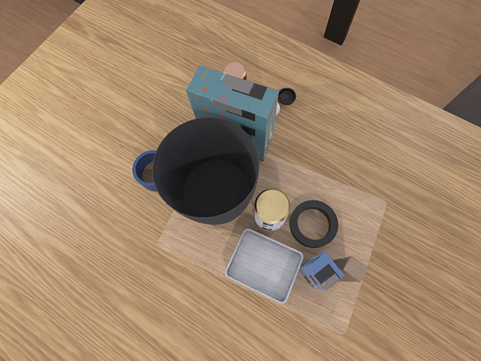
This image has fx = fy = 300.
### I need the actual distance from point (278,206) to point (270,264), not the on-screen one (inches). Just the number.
6

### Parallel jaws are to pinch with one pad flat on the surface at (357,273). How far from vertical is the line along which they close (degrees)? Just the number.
0

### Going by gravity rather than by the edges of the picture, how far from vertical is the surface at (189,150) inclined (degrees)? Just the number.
7

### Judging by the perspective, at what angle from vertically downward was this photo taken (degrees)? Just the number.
18

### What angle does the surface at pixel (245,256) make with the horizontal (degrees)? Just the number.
0

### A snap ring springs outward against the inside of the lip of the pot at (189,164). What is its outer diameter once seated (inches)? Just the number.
8

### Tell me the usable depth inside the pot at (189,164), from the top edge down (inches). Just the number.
7

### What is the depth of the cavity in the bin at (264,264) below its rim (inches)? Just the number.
2

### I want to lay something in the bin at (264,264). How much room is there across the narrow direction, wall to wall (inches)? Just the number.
4

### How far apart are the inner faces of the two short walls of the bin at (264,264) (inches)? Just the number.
5

